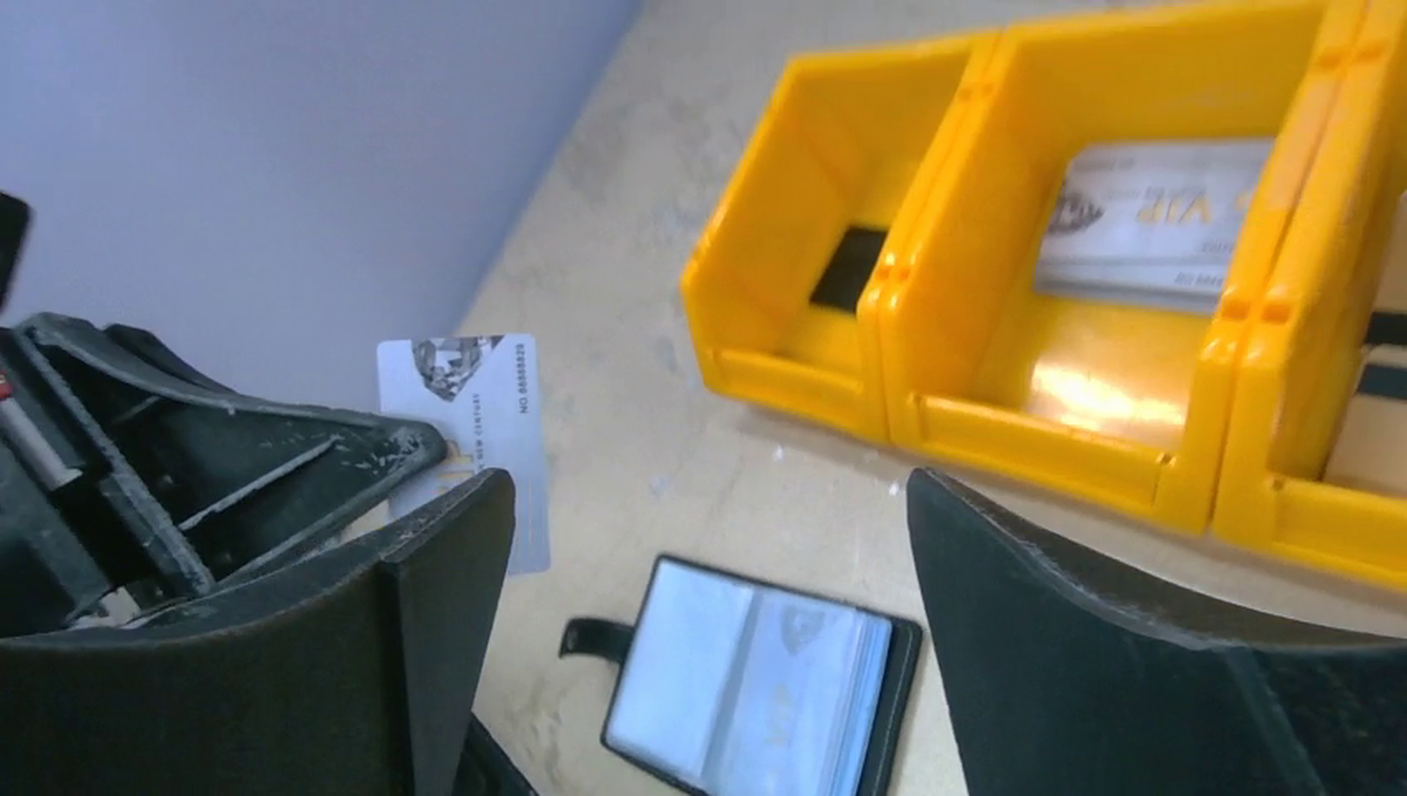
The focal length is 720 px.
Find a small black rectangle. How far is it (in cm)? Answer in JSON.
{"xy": [842, 282], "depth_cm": 40.0}
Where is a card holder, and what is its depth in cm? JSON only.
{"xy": [759, 700], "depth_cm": 32.4}
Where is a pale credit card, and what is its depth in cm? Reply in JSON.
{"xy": [457, 380], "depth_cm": 25.1}
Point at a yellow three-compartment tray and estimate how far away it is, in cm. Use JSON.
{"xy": [1160, 410], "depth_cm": 27.7}
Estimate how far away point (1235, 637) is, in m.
0.064
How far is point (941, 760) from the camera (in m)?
0.278
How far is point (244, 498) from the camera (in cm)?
22.7
